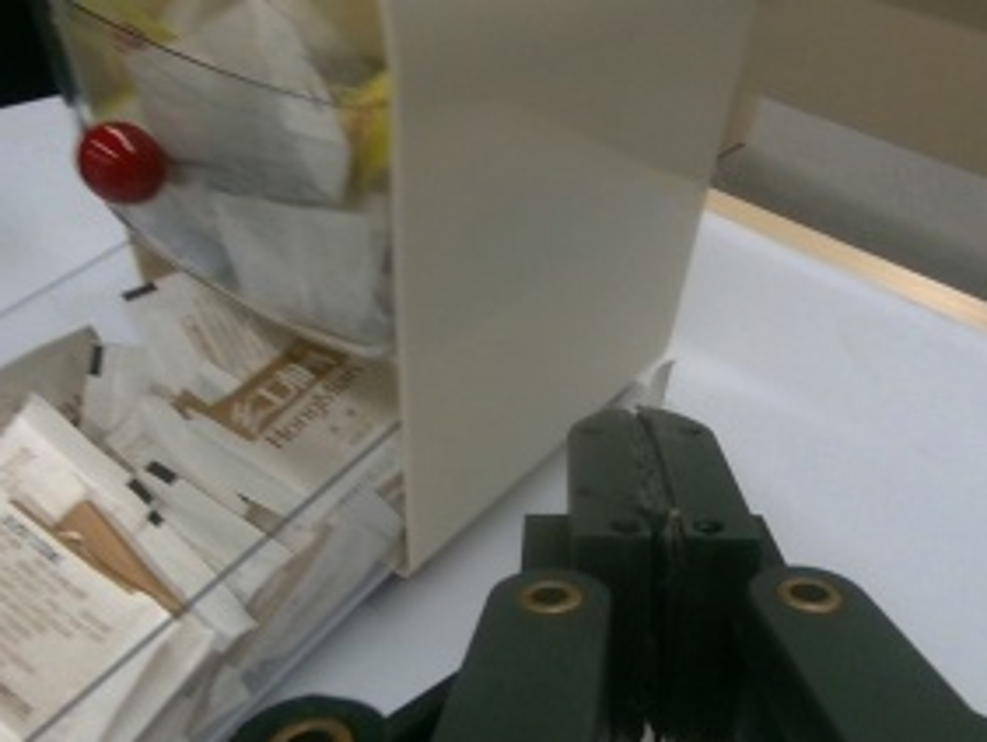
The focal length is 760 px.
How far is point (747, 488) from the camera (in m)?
0.304
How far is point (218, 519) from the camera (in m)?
0.196
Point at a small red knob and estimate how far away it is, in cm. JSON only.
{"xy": [124, 159], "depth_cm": 15.8}
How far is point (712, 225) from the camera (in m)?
0.456
